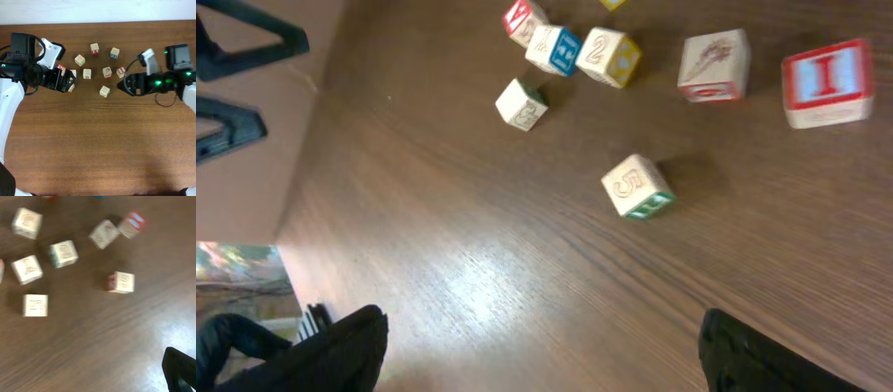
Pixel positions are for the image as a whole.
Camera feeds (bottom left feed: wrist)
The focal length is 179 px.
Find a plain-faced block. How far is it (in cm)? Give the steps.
Location: (36, 305)
Edge pixels: (23, 305), (48, 305)
Apparent size = 48 - 23 = 25 px
True size ≈ 3.4 cm
Distance = focal length * true size / apparent size = 179 * 3.4 / 25 = 24.3 cm
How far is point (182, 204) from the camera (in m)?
0.380
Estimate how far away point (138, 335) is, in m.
0.314
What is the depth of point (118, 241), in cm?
33.0
